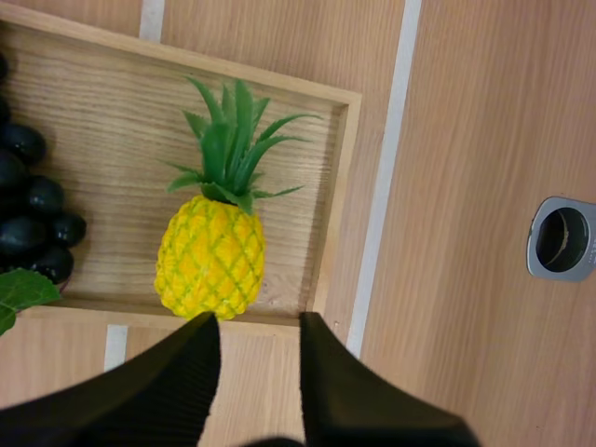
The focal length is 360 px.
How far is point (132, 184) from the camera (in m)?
0.214
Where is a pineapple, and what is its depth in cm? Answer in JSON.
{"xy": [211, 250], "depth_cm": 17.4}
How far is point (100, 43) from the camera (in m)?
0.188
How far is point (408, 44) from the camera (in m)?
0.246
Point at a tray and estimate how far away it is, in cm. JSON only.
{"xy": [106, 93], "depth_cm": 20.4}
